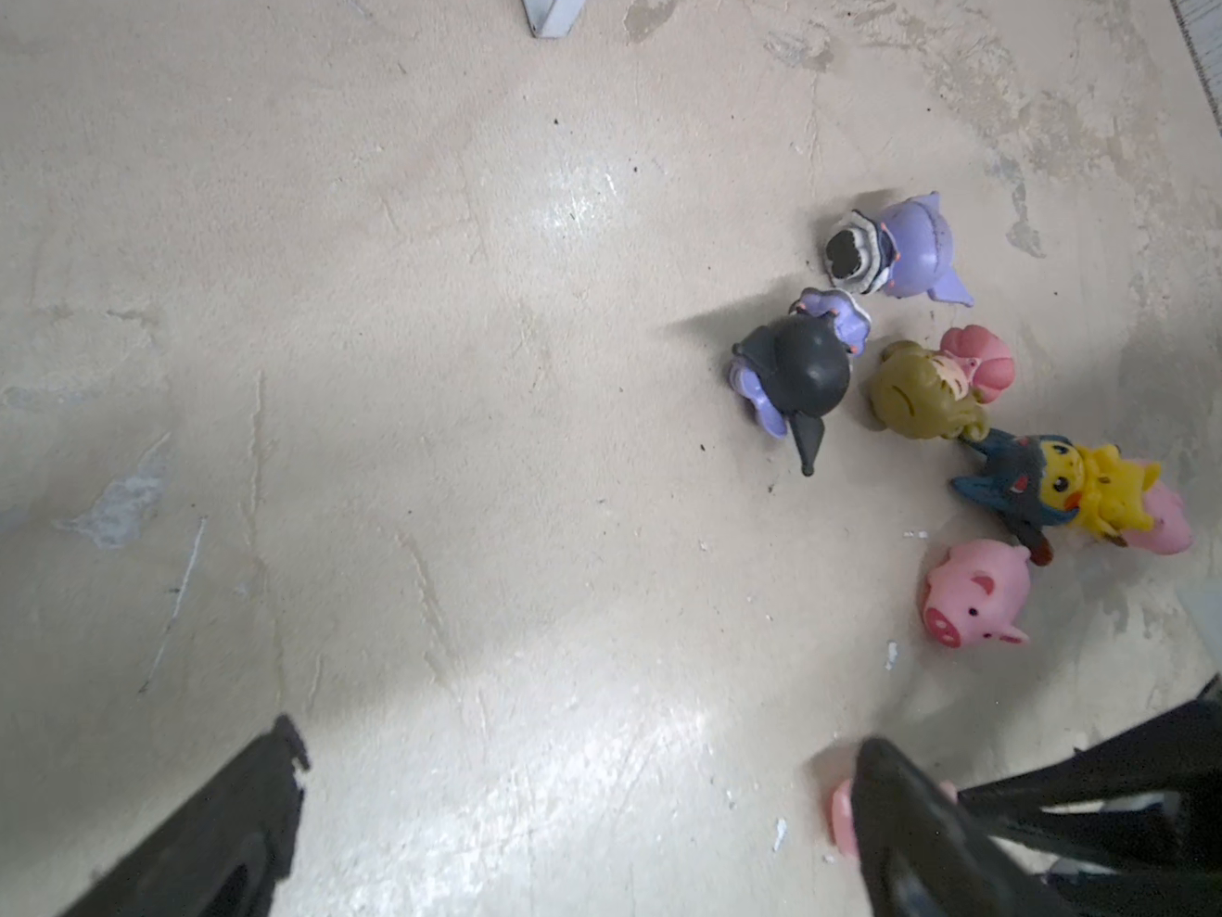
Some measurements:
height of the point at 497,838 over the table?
0.0 inches

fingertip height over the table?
3.8 inches

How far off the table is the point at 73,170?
0.0 inches

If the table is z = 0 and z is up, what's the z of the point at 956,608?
0.7 inches

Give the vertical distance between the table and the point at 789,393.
0.9 inches

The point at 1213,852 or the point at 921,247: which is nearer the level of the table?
the point at 921,247

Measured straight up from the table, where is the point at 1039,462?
1.2 inches

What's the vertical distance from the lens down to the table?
7.5 inches

